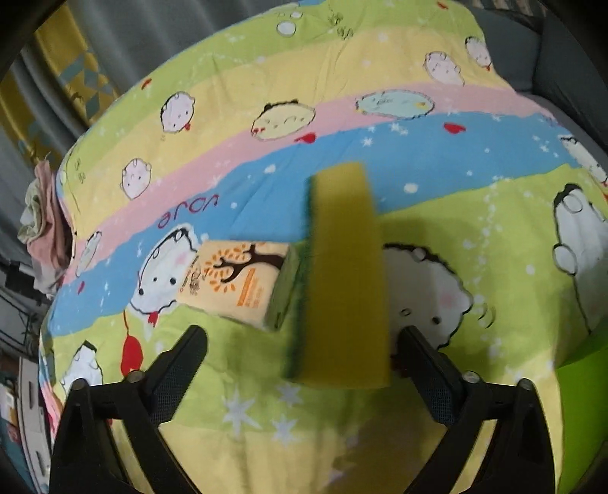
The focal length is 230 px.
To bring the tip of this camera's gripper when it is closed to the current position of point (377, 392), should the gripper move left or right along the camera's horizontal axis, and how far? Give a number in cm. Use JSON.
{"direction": "right", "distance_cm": 3.7}

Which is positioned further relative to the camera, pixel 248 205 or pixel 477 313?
pixel 248 205

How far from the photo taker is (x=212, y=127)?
30.1 cm

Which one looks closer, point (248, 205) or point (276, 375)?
point (276, 375)

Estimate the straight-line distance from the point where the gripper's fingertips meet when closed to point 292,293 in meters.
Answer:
0.023

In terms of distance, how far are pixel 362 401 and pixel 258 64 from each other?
16.38 inches

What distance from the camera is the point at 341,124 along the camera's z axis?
226 millimetres

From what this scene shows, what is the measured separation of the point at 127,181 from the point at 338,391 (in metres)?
0.458

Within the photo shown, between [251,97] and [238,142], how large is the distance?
3.40 inches

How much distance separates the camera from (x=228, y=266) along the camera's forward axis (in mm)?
142

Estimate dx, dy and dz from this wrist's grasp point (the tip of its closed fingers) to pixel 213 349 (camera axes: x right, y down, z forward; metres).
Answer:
(-0.060, 0.023, 0.012)

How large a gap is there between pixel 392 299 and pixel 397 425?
69mm

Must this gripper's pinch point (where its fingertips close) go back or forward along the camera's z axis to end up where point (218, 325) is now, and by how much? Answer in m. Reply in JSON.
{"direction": "forward", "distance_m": 0.021}

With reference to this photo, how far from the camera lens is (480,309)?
0.100 meters

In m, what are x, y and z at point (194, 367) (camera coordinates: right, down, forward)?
(-0.049, 0.049, 0.091)

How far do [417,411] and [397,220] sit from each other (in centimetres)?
11.8

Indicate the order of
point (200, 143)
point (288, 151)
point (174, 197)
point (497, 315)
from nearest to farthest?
point (497, 315) < point (288, 151) < point (174, 197) < point (200, 143)

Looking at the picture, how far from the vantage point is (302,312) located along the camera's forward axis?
136 millimetres

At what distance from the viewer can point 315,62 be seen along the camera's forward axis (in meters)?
0.263

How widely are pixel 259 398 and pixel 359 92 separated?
372 mm

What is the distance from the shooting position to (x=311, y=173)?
19.5 centimetres

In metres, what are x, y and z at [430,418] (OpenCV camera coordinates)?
(0.063, 0.078, 0.084)

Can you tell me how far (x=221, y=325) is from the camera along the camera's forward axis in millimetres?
149

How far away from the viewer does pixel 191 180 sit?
274 mm

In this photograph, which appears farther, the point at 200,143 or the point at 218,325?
the point at 200,143

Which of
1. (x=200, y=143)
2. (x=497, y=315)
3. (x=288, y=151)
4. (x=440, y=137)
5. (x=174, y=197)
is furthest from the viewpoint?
(x=200, y=143)

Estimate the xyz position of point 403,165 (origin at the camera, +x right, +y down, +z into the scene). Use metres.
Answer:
(0.083, -0.078, 0.169)
